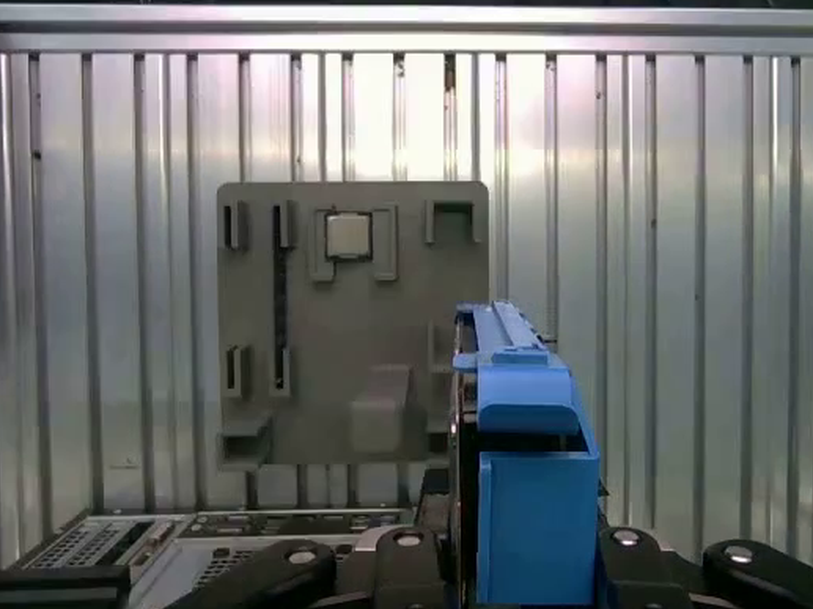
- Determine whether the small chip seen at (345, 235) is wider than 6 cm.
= no
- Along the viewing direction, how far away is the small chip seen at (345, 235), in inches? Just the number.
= 18.5
